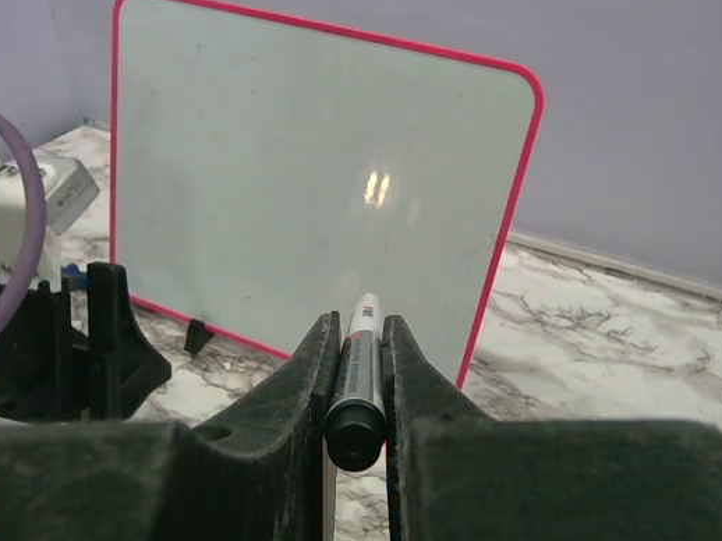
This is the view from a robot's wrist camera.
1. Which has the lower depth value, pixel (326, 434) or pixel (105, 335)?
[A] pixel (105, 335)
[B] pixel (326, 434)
B
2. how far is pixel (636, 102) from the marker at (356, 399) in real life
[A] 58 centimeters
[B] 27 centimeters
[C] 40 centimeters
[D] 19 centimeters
A
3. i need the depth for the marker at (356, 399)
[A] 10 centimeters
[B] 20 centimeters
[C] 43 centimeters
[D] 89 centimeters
A
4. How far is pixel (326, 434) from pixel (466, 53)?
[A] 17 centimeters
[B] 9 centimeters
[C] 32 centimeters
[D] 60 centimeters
C
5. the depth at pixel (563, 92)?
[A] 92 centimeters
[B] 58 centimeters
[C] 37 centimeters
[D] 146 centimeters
B
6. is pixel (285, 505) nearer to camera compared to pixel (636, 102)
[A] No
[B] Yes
B
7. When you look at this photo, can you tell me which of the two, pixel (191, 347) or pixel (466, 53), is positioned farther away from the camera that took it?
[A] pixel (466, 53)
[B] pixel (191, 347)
B
